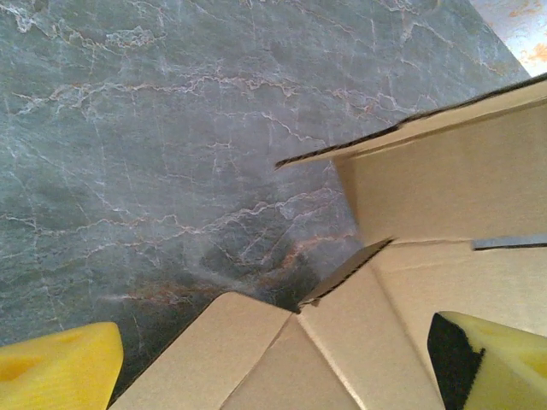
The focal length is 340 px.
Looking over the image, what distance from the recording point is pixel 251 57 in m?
0.18

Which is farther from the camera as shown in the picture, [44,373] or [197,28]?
[197,28]

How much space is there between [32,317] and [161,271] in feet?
0.17

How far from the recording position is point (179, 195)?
16.1 centimetres

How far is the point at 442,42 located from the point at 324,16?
0.14 metres

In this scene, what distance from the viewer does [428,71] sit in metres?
0.28

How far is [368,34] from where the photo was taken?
0.777 ft

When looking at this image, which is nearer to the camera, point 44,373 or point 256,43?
point 44,373

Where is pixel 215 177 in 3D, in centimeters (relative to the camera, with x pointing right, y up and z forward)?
(-2.7, 1.5, 17.2)

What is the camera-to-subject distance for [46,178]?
0.434ft

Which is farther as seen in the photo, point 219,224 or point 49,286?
point 219,224

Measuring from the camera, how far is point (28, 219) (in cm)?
12.9

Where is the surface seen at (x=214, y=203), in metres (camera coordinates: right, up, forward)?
(-0.028, 0.001, 0.171)

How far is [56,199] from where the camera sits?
0.439 ft

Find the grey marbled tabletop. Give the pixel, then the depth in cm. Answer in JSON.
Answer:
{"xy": [171, 128], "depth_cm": 15.9}

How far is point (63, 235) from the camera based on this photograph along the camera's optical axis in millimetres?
135

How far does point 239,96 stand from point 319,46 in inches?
2.78

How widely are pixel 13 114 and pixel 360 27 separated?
0.694 ft
